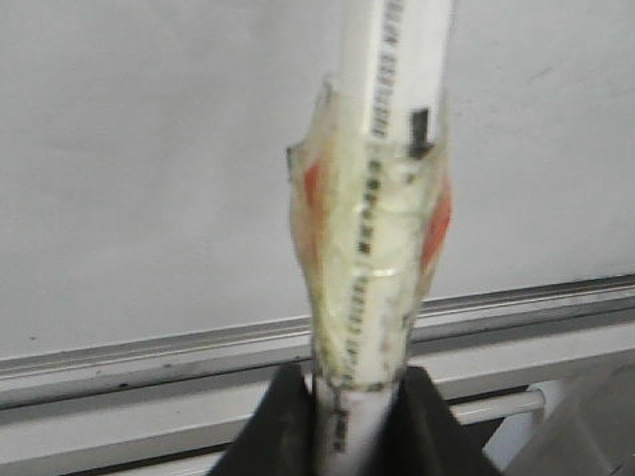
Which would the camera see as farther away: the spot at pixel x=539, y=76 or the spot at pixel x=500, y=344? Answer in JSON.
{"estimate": "spot at pixel x=500, y=344"}

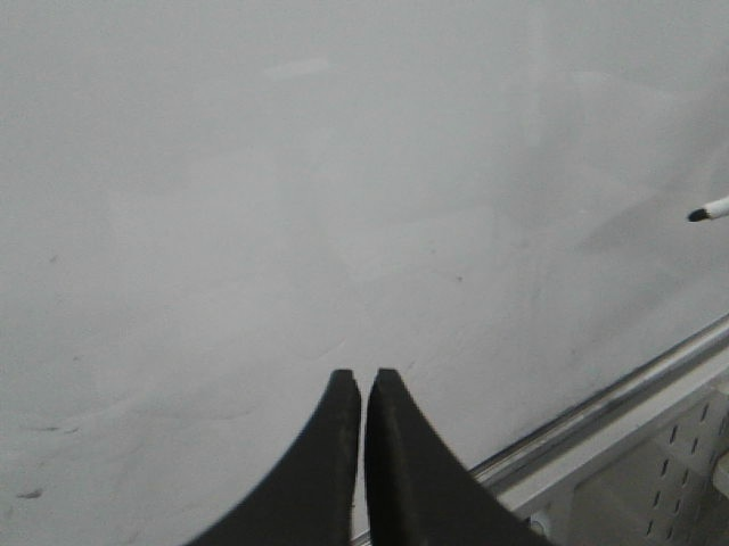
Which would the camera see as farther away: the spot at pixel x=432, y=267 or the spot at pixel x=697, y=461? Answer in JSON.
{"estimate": "spot at pixel x=697, y=461"}

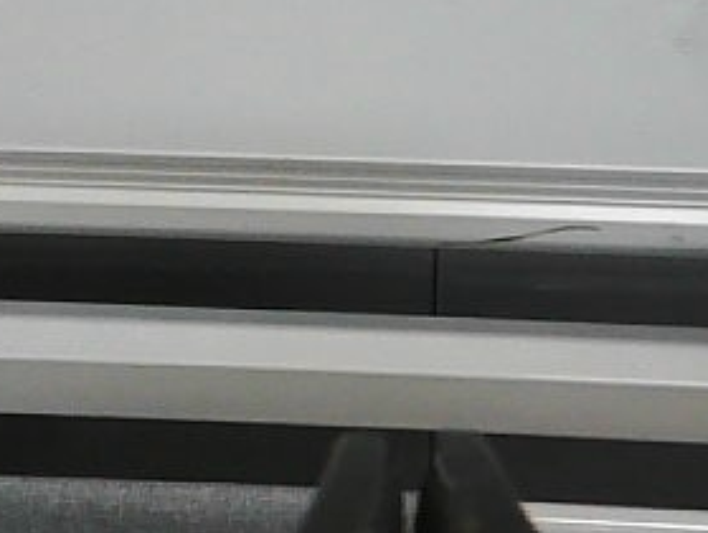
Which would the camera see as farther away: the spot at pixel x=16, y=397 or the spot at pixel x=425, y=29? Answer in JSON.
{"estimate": "spot at pixel x=16, y=397"}

